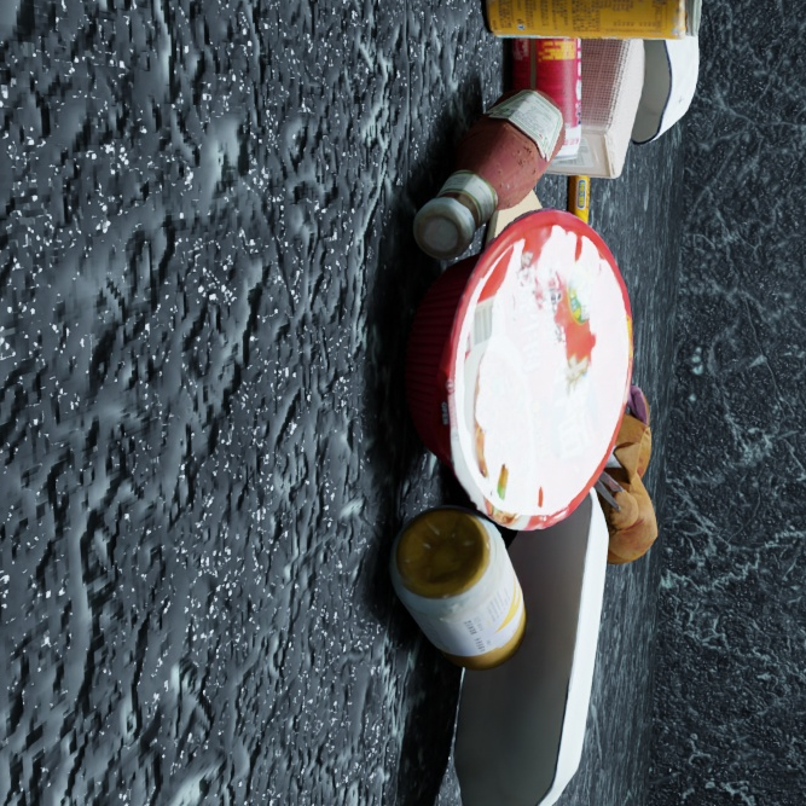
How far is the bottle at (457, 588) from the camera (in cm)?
70.2
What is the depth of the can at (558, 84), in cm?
85.3
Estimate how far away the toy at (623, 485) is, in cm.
120.1
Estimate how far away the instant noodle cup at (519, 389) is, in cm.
67.9
